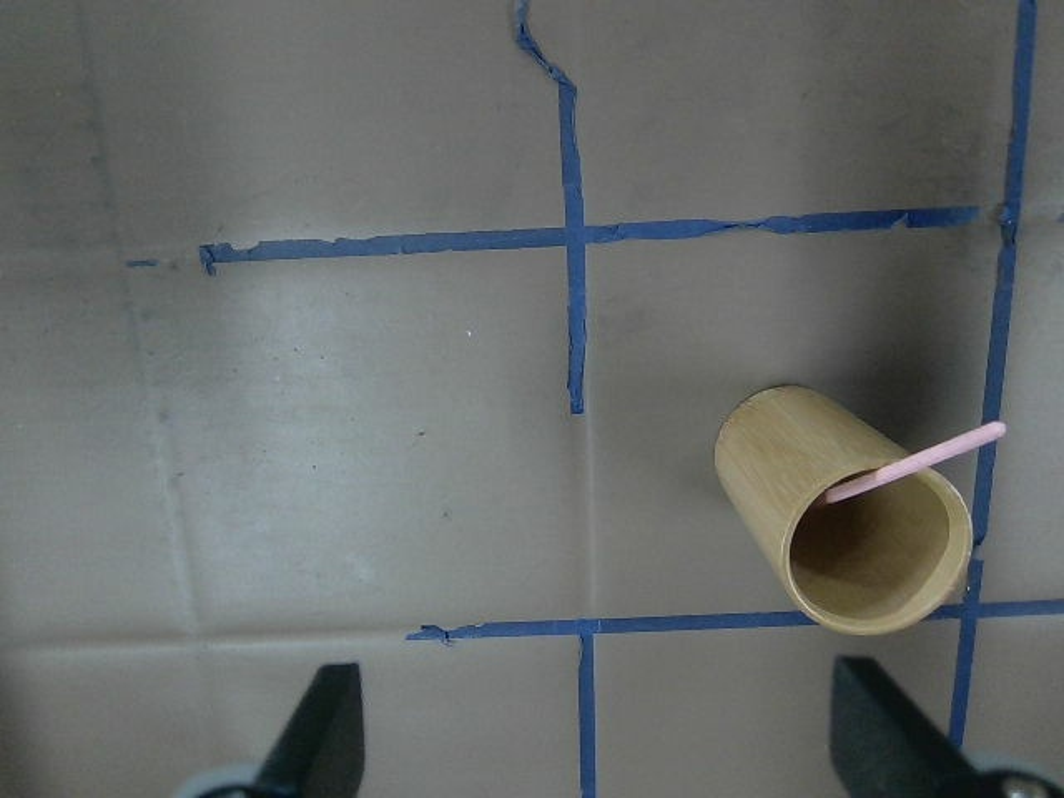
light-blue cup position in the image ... No light-blue cup visible.
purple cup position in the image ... Not in the image.
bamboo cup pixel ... column 848, row 532
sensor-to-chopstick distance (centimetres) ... 31.0
